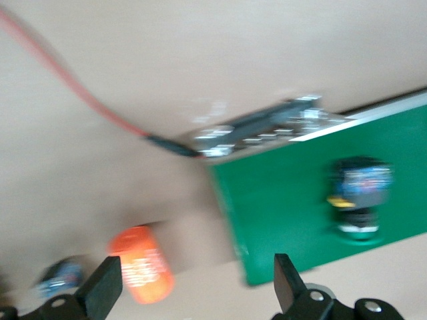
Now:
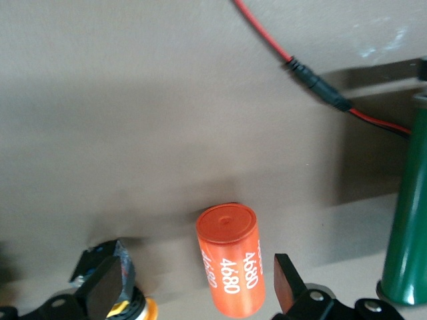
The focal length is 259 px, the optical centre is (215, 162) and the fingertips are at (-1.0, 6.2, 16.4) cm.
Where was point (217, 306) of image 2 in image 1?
[133, 296]
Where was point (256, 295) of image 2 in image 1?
[161, 285]
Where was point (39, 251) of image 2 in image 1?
[20, 270]
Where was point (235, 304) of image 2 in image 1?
[144, 293]
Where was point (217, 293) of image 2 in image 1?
[130, 287]
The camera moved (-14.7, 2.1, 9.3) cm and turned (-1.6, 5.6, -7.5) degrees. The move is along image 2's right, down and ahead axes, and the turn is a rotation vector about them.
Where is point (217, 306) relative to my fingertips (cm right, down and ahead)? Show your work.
In image 1: (133, 296)
Lens distortion: small
Corrected for the turn = (133, 296) rotated by (1.6, -5.6, 7.5) degrees = (89, 278)
Shift in x = 89 - 217 = -128 px
Pixels from centre = 89 - 215 = -126 px
Depth = (focal length × move right - pixels from centre × move ahead) / shift = (259 × (-14.7) - (-126) × 9.3) / (-128) = (-3807.3 - (-1171.8)) / (-128) = -2635.5 / (-128) = 20.6 cm
Right of the camera = (x - centre x) × depth / focal length = (217 - 215) × 20.6 / 259 = 0.2 cm
Down from the camera = (y - centre y) × depth / focal length = (306 - 162) × 20.6 / 259 = 11.5 cm
Offset = (right, down, depth) - fingertips = (0.2, 11.5, 20.6) - (-1.0, 6.2, 16.4) = (1.2, 5.3, 4.2) cm
Between the fingers? no
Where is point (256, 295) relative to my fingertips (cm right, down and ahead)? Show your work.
In image 1: (161, 285)
Lens distortion: small
Corrected for the turn = (161, 285) rotated by (1.6, -5.6, 7.5) degrees = (119, 270)
Shift in x = 119 - 256 = -137 px
Pixels from centre = 119 - 215 = -96 px
Depth = (focal length × move right - pixels from centre × move ahead) / shift = (259 × (-14.7) - (-96) × 9.3) / (-137) = (-3807.3 - (-892.8)) / (-137) = -2914.5 / (-137) = 21.3 cm
Right of the camera = (x - centre x) × depth / focal length = (256 - 215) × 21.3 / 259 = 3.4 cm
Down from the camera = (y - centre y) × depth / focal length = (295 - 162) × 21.3 / 259 = 10.9 cm
Offset = (right, down, depth) - fingertips = (3.4, 10.9, 21.3) - (-1.0, 6.2, 16.4) = (4.4, 4.7, 4.9) cm
Between the fingers? no
